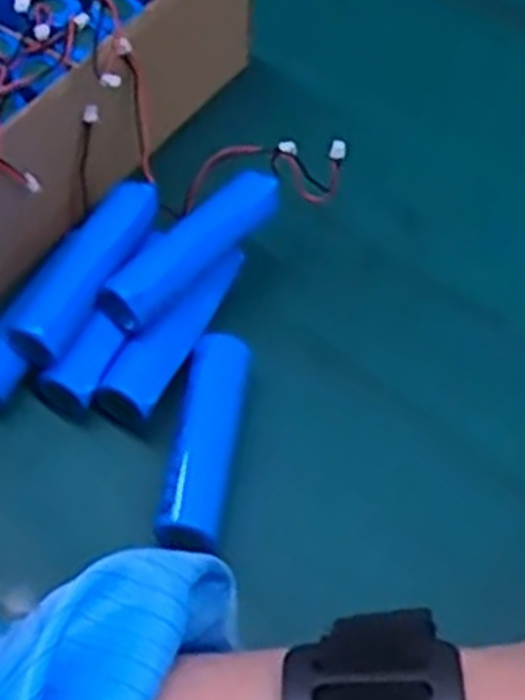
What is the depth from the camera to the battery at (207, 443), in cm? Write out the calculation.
Edges: (223, 334), (183, 550)
Physical size across the view ≈ 6.7 cm
Apparent size = sqrt((223 - 183)^2 + (550 - 334)^2) = 220 px
Focal length ≈ 1050 px
Depth = focal length * physical size / apparent size = 1050 * 6.7 / 220 = 32.0 cm
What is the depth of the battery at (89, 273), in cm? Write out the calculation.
Edges: (144, 182), (22, 353)
Physical size across the view ≈ 6.8 cm
Apparent size = sqrt((144 - 22)^2 + (353 - 182)^2) = 210 px
Depth = focal length * physical size / apparent size = 1050 * 6.8 / 210 = 34.0 cm
